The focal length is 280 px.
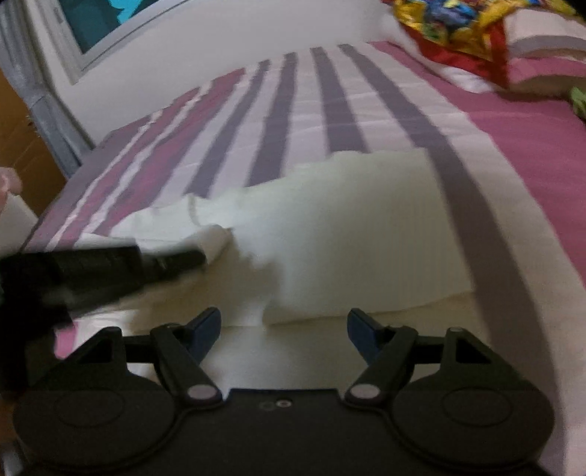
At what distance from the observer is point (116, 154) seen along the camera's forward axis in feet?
2.450

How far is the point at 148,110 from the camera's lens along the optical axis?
1.061 meters

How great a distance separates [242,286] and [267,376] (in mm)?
80

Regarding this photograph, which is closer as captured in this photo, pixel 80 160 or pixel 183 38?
pixel 183 38

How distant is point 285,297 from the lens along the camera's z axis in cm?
20.4

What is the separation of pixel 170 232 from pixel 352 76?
505 mm

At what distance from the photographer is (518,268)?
16.1 cm

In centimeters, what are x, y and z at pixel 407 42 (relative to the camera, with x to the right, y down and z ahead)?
(28.9, -49.4, 52.2)

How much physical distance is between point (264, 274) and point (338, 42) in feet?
3.436

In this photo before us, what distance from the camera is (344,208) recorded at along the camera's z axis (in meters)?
0.248

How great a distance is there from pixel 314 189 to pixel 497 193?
187mm

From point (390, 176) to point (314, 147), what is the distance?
4.82 inches

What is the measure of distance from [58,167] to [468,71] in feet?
5.715

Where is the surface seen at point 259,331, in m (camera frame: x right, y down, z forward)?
(-0.024, 0.067, 0.191)

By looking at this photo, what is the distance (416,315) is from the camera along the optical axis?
0.548ft

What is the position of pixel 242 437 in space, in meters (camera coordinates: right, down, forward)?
(-0.009, 0.038, 0.042)

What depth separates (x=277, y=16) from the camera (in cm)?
80.3

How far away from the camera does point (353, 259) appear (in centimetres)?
21.0

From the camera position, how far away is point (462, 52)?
34.8cm

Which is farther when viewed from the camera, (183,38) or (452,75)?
(183,38)

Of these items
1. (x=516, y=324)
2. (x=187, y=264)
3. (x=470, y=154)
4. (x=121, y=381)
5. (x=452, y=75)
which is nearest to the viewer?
(x=121, y=381)

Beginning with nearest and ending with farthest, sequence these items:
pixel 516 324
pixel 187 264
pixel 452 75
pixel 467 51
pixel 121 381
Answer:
pixel 121 381 → pixel 516 324 → pixel 187 264 → pixel 467 51 → pixel 452 75
